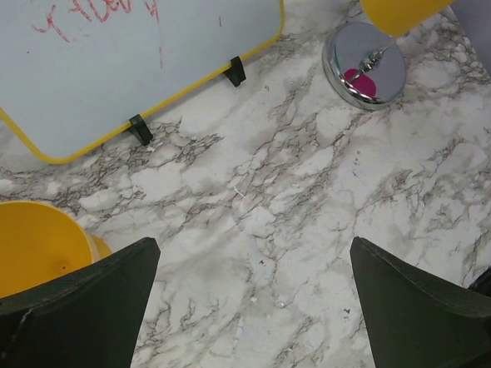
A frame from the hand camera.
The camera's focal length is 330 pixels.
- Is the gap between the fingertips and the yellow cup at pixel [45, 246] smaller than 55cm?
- Yep
